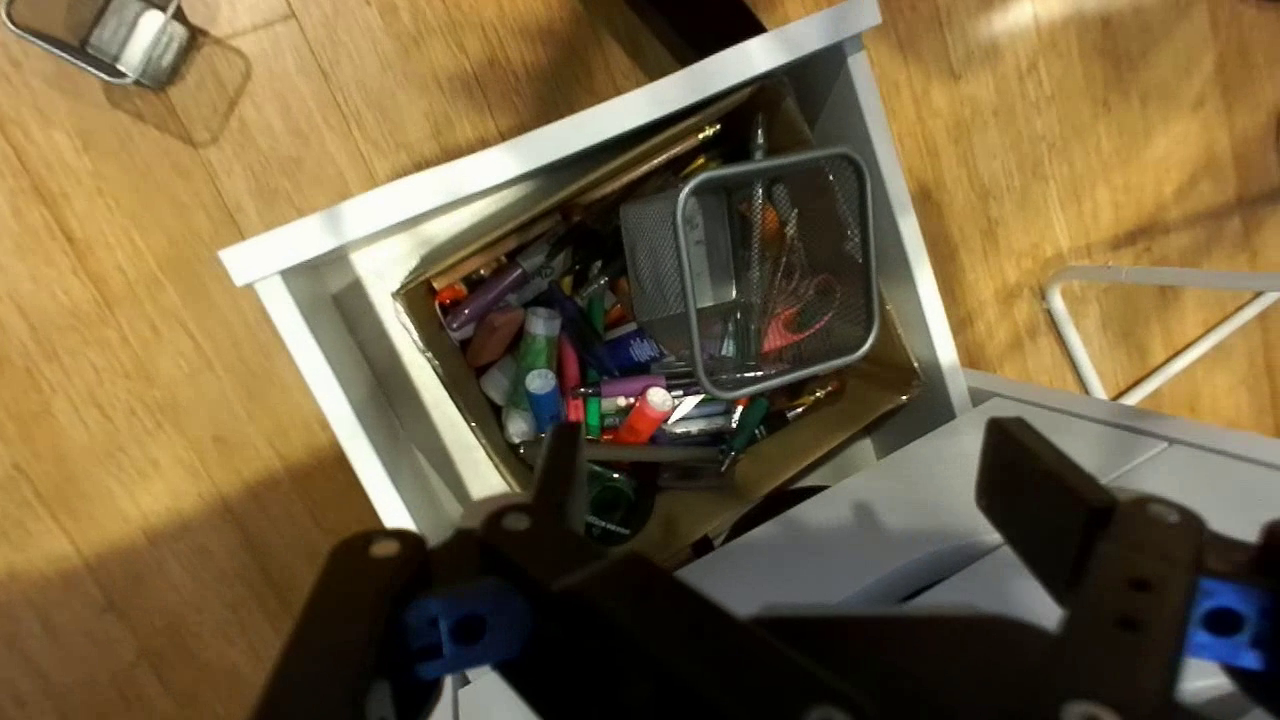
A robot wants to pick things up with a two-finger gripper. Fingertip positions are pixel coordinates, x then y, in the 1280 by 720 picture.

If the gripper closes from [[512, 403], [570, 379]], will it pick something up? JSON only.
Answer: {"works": true}

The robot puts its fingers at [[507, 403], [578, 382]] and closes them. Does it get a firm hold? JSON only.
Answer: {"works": true}

